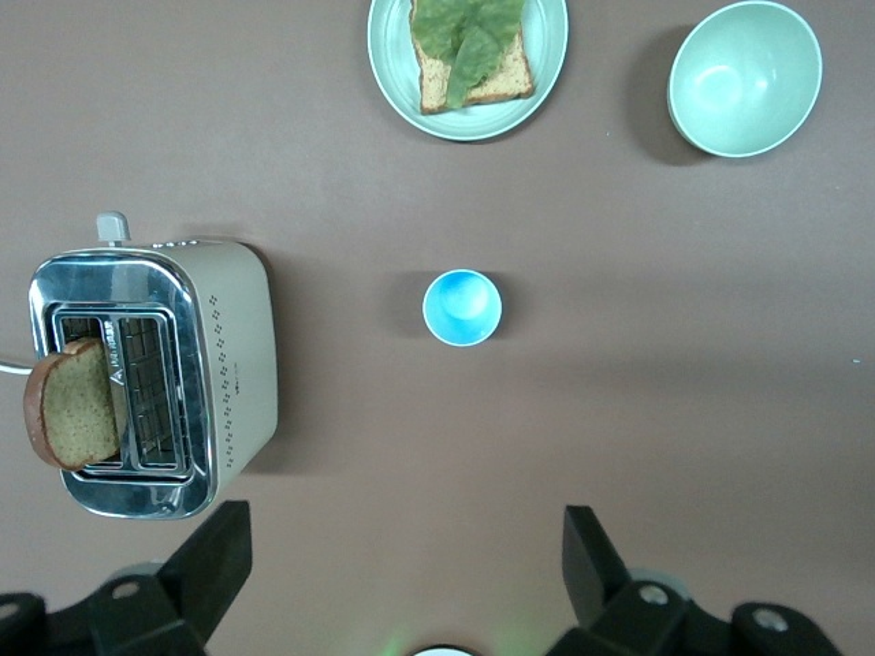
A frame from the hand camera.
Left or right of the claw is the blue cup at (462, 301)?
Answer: Right, no doubt.
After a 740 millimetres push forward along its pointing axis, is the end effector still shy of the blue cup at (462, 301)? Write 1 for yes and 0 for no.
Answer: 0
